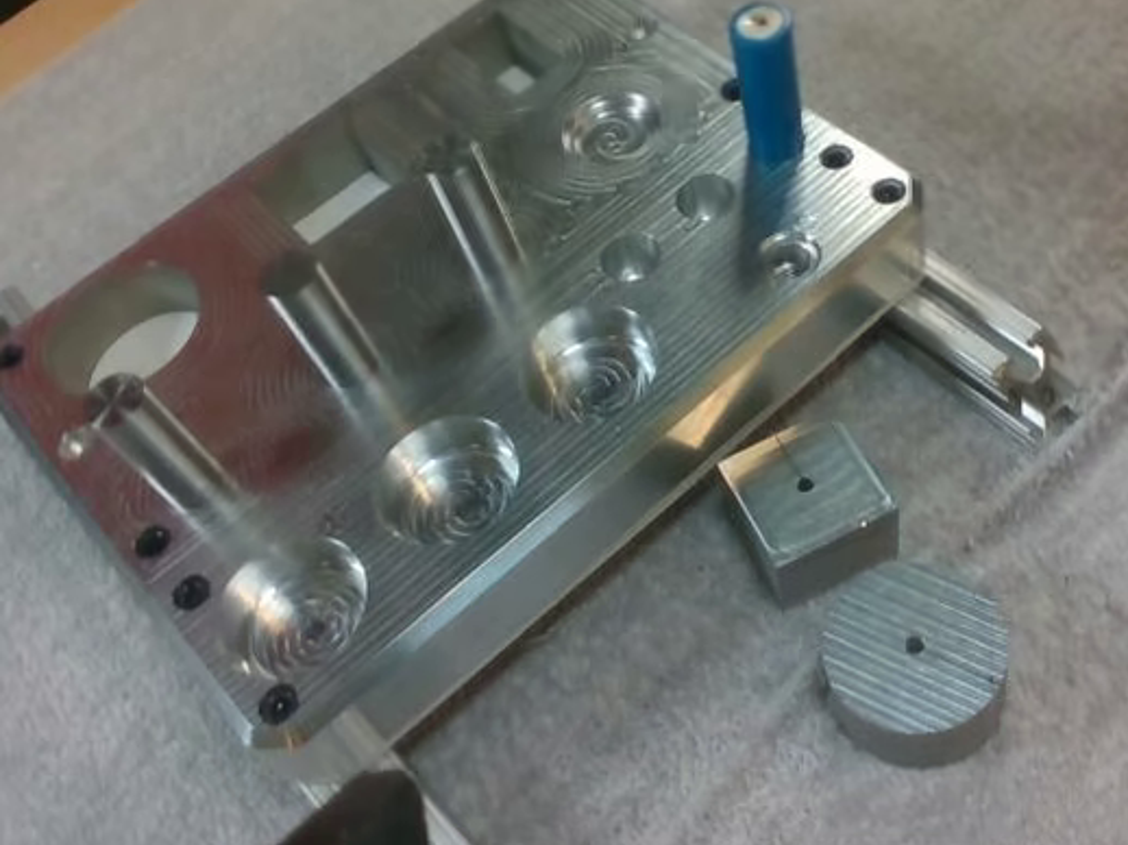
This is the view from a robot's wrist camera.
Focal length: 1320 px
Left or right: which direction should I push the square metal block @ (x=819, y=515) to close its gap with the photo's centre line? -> Left.
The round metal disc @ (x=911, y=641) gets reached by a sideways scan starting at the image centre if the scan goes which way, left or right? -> Right.
